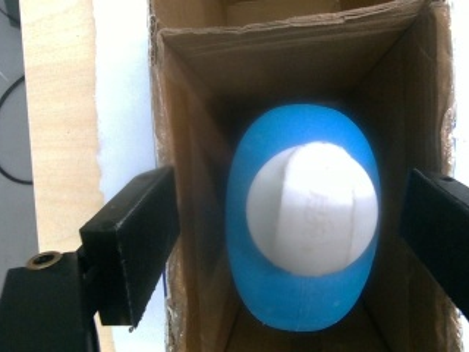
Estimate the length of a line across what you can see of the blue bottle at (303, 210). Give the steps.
Actual size ~ 8.4 cm
Edges: (303, 103), (303, 330)
Size in pixels = 330 - 103 = 227 px
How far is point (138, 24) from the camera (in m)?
0.29
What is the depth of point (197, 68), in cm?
14.4
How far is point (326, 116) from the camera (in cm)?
12.0
